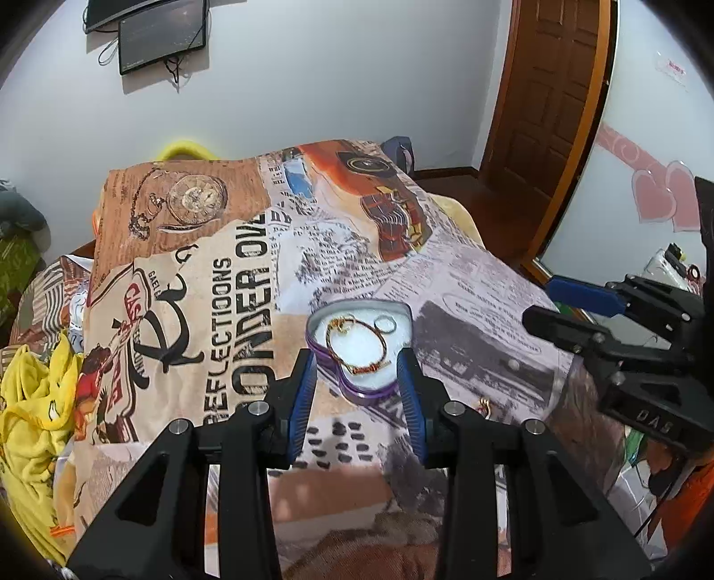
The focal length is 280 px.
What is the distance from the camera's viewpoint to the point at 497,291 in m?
0.32

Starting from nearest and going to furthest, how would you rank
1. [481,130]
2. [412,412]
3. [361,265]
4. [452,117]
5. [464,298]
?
[412,412] → [464,298] → [361,265] → [452,117] → [481,130]

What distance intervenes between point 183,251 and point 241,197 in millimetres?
172

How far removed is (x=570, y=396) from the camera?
20.4cm

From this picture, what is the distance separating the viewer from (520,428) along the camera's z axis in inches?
2.55

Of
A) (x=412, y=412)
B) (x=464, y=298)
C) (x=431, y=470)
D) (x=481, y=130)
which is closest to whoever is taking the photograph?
(x=412, y=412)

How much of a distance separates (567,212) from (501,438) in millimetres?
1289

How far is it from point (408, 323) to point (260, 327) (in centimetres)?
14.0

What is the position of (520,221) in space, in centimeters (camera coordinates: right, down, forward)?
(111.4, -45.2, 161.1)

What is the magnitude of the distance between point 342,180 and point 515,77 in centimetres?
180.3

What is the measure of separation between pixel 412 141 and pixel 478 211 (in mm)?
636

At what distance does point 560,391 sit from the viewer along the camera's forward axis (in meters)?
0.21

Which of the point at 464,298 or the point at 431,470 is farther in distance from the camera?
the point at 464,298

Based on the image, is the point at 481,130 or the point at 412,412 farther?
the point at 481,130

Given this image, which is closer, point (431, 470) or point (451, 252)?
point (431, 470)

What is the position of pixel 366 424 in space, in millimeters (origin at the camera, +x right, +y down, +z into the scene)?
(7, 114, 209)

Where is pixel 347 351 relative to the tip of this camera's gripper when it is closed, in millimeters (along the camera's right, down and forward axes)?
(-9, 21, 104)

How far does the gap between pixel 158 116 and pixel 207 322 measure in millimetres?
1214

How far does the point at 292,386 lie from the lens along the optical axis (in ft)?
0.29

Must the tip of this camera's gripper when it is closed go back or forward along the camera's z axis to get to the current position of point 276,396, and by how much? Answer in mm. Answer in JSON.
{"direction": "back", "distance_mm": 46}

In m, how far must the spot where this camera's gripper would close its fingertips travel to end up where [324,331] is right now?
0.12

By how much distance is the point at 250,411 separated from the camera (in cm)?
7.3

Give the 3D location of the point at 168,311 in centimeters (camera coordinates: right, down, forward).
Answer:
(-20.0, 2.6, 23.9)

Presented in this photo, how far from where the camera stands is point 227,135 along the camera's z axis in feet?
3.46

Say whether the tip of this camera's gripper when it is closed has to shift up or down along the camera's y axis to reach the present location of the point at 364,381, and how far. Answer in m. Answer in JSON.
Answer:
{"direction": "down", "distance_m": 0.040}

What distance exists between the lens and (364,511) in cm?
14.3

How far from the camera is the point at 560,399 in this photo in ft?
0.67
